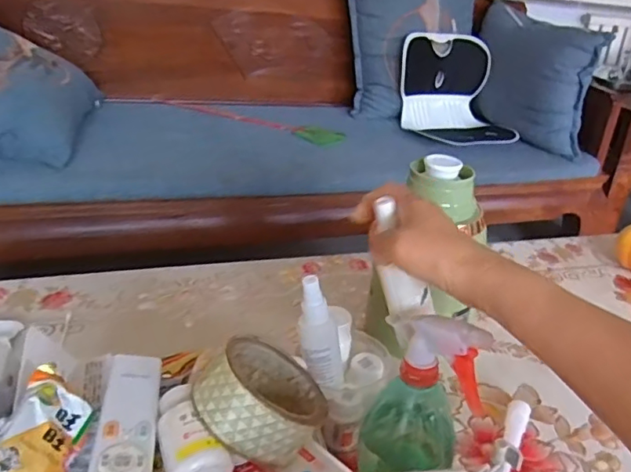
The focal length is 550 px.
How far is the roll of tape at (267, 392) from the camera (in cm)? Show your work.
Edge pixels: (204, 354), (302, 448)
Actual span ≈ 9.8 cm
Span in pixels = sqrt((302 - 204)^2 + (448 - 354)^2) = 136 px
Distance from the camera = focal length * actual span / span in pixels = 550 * 9.8 / 136 = 39.6 cm
